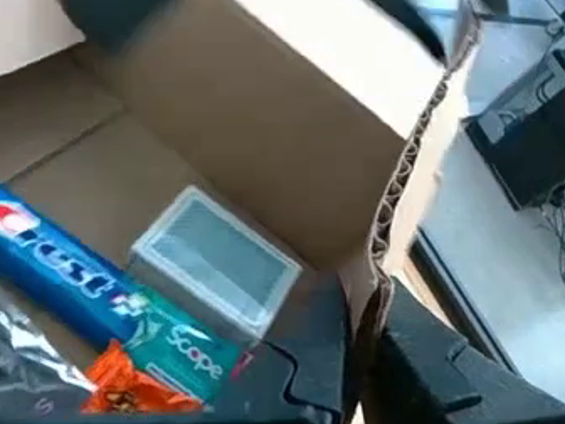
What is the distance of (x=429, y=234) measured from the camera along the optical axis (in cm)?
199.7

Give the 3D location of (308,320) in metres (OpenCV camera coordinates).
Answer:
(0.004, 0.016, 0.082)

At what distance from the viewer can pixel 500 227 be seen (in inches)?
88.10

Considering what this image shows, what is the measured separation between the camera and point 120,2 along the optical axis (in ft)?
0.508

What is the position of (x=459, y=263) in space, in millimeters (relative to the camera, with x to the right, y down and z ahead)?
(654, 188, 1986)

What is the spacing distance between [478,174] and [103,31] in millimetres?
2417

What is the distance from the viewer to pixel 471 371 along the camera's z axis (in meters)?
0.066

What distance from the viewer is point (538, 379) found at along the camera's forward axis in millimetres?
1850

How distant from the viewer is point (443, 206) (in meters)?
2.124

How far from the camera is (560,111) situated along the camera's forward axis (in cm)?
217.8

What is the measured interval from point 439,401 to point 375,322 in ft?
0.078

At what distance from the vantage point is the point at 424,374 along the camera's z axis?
0.066 metres

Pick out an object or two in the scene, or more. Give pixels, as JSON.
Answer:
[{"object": "packet", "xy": [135, 387]}, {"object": "toothpaste tube", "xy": [47, 286]}]
